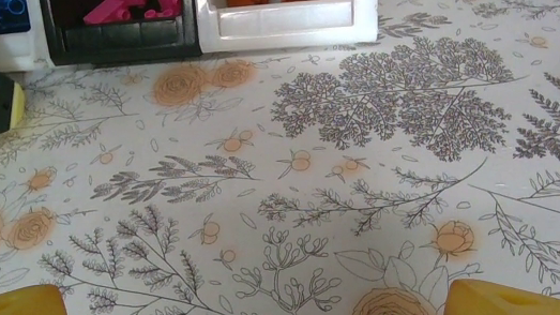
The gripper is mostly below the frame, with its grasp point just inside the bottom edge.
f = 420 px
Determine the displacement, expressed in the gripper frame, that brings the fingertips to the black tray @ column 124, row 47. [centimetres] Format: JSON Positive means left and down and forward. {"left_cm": 8.8, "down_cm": -1.0, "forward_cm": 22.7}
